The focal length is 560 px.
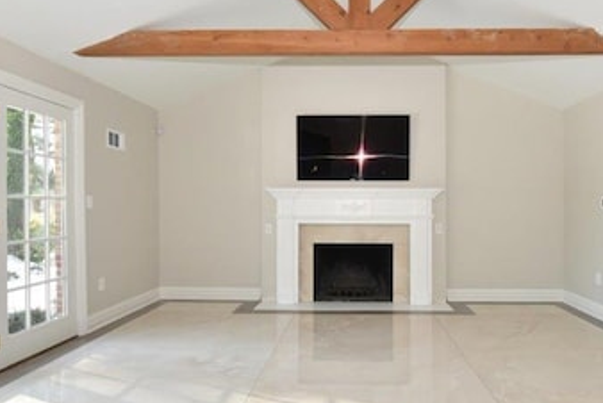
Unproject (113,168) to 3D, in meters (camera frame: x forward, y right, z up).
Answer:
(5.89, -1.90, 0.34)

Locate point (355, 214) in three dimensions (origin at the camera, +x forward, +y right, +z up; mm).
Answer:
(6475, 655, -156)

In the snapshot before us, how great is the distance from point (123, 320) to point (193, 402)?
8.91ft

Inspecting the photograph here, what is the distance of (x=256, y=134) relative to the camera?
7.02 m

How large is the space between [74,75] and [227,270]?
2.94 meters

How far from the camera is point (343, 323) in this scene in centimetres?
554

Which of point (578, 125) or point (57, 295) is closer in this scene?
point (57, 295)

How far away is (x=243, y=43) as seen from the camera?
15.8 feet

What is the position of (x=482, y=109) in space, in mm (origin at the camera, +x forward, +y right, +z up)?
(6699, 2251, 1135)

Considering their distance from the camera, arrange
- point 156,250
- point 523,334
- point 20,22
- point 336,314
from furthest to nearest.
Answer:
point 156,250 → point 336,314 → point 523,334 → point 20,22

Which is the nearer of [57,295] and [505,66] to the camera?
[57,295]

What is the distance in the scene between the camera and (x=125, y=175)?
6187 millimetres

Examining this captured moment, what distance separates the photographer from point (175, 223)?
7.12 meters

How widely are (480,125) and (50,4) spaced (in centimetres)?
478

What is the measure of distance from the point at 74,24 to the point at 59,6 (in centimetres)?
29

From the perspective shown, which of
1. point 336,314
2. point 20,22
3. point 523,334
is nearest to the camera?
point 20,22

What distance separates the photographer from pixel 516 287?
6.63m

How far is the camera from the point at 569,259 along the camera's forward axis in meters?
6.40

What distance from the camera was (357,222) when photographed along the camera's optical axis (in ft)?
21.3

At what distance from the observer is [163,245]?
7.13 m

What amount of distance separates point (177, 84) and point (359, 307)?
328 centimetres

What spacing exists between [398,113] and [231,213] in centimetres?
240

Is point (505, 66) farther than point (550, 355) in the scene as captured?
Yes
